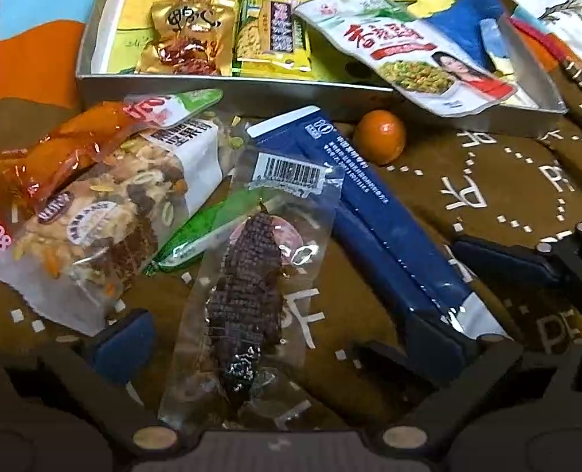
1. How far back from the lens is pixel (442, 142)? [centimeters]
27 cm
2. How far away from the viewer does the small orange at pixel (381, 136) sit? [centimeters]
24 cm
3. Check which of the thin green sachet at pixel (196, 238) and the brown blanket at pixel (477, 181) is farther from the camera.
the brown blanket
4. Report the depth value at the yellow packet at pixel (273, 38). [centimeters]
27 cm
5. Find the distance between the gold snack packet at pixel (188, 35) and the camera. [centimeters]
25 cm
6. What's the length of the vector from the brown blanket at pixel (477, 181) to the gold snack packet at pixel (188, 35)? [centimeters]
21 cm
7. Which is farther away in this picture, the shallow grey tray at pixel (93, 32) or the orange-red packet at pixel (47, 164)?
the shallow grey tray
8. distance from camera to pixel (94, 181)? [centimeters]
16 cm
